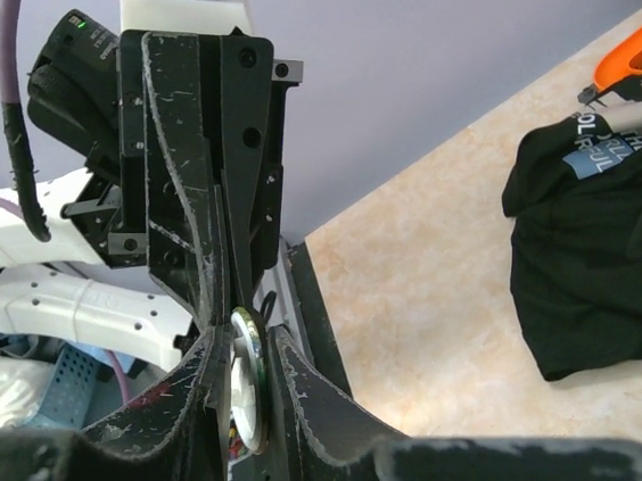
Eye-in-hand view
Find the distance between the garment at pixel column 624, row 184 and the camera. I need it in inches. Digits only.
15.4
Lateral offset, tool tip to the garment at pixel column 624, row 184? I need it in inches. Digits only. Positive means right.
11.7
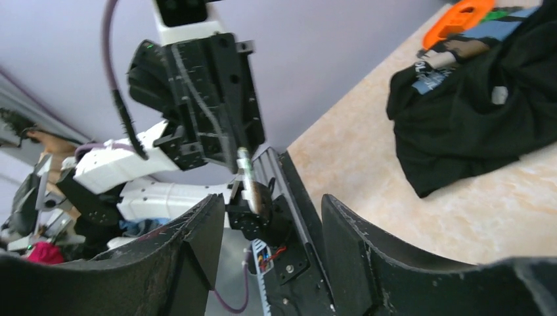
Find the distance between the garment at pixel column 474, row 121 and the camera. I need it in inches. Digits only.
14.7
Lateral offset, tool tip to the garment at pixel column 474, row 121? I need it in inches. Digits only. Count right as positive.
10.4
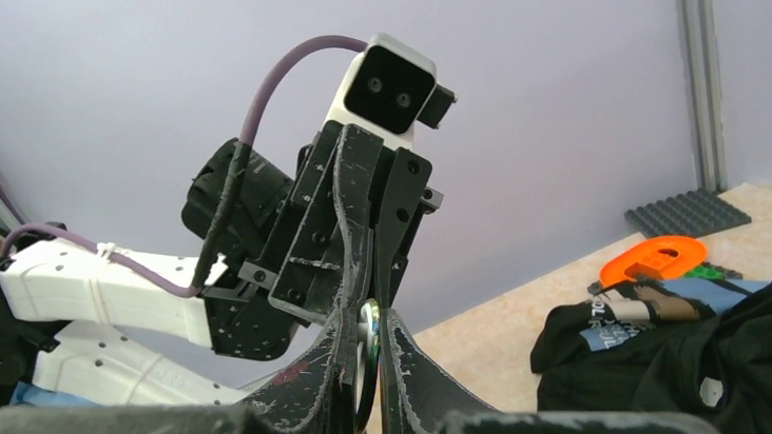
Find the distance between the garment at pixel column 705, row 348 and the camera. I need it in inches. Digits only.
16.2
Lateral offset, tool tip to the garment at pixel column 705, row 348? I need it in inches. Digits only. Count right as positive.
11.8
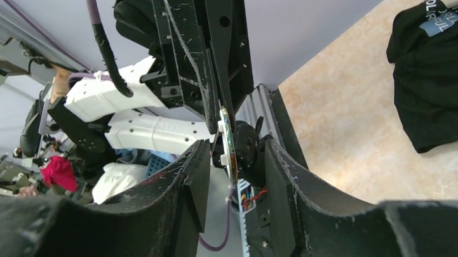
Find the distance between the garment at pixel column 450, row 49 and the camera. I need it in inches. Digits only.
14.9
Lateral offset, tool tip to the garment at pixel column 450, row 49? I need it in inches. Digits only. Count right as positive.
11.5
